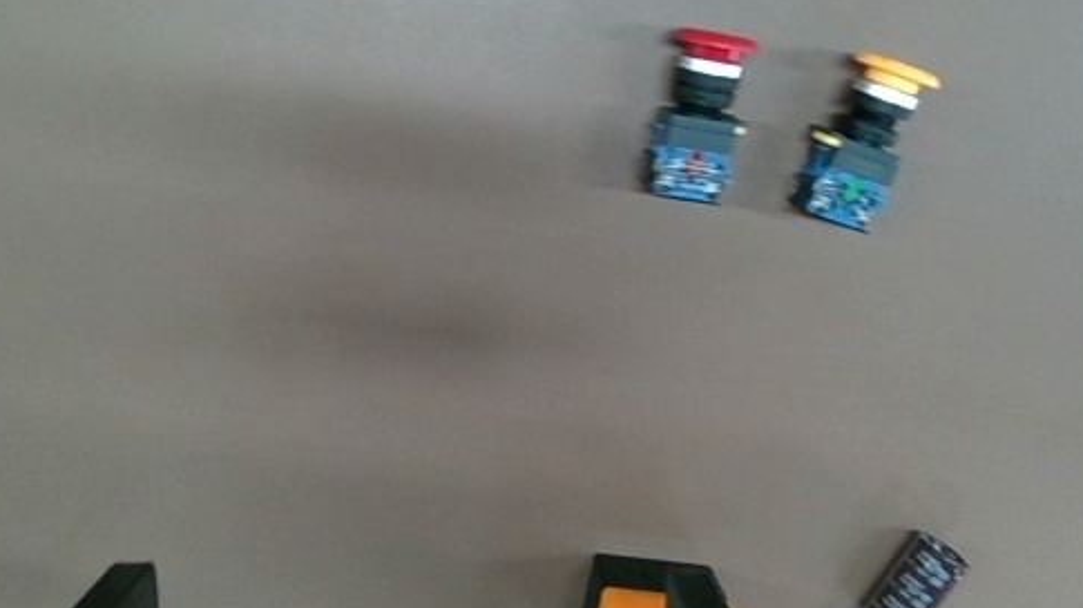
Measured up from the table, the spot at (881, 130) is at 1 inch.
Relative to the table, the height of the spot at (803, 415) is 0 inches.
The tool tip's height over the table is 11 inches.
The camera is 17 inches above the table.
